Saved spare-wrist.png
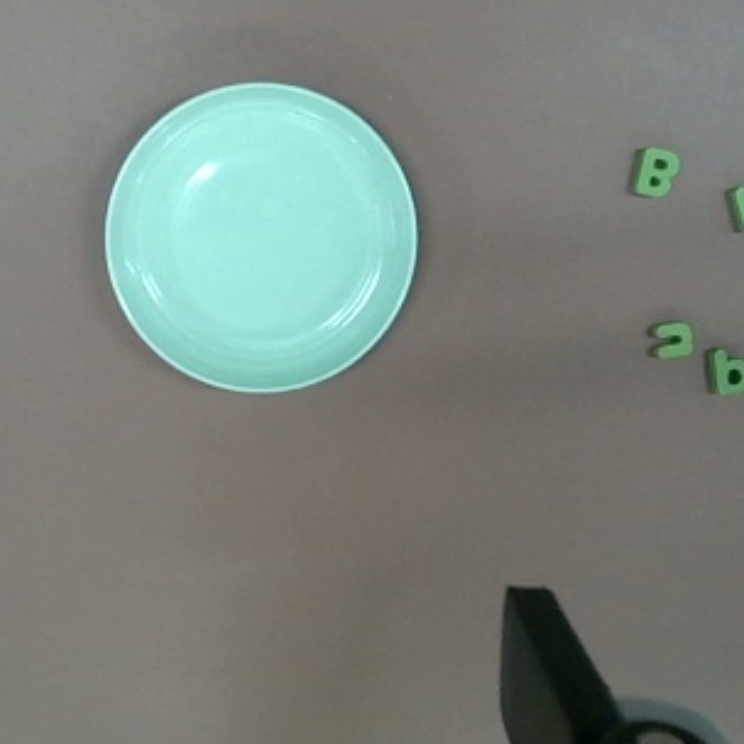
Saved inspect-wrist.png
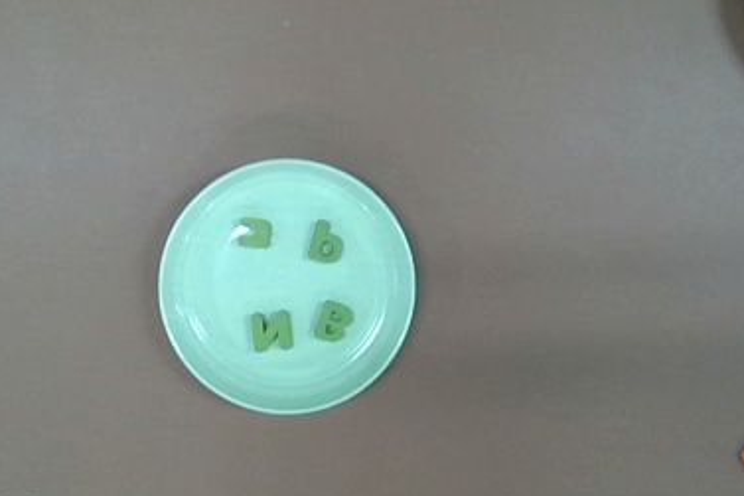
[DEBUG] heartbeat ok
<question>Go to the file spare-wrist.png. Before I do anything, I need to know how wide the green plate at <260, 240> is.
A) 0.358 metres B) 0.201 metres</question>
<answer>B</answer>
